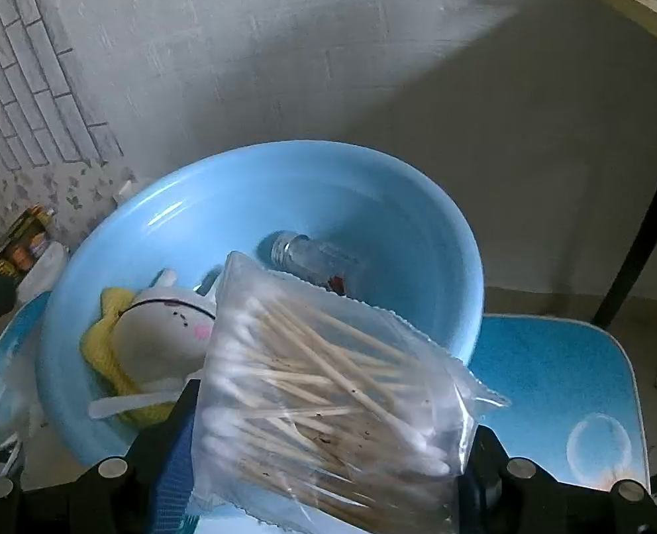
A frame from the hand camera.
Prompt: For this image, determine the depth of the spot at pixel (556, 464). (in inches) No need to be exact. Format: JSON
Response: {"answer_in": 7}

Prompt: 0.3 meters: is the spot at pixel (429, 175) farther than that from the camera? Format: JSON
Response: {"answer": true}

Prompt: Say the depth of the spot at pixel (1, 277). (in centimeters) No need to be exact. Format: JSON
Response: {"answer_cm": 14}

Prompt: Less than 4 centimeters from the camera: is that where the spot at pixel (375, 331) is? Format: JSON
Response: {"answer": false}

